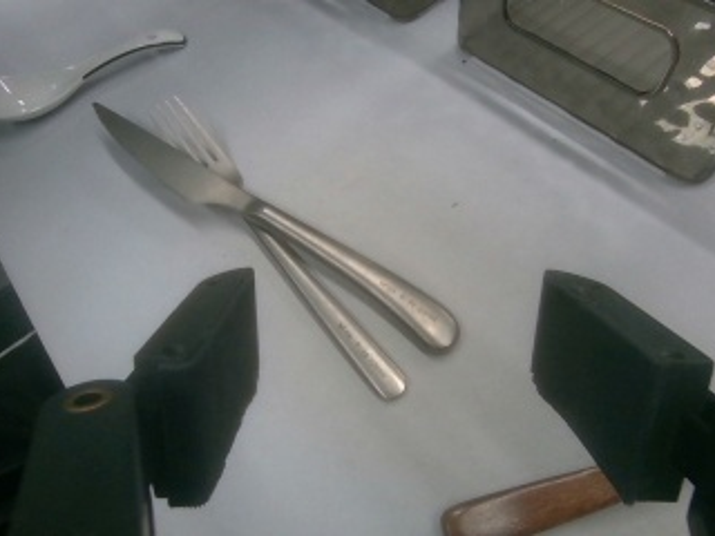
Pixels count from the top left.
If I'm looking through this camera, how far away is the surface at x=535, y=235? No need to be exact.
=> 0.22 m
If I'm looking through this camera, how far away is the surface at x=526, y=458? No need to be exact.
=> 0.18 m
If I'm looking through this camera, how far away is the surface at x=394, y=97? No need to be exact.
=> 0.27 m
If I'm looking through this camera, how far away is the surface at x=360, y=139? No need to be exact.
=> 0.26 m
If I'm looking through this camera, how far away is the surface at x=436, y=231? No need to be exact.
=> 0.23 m
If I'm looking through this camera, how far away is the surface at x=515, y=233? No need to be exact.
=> 0.22 m
